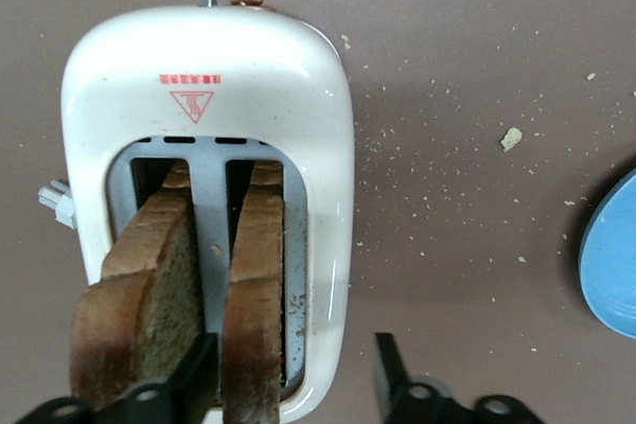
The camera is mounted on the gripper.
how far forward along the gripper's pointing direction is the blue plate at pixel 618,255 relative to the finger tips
Roughly 0.208 m
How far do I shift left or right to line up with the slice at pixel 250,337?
0.012 m to the left
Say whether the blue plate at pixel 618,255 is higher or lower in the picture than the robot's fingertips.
Higher
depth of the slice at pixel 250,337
Roughly 0.129 m
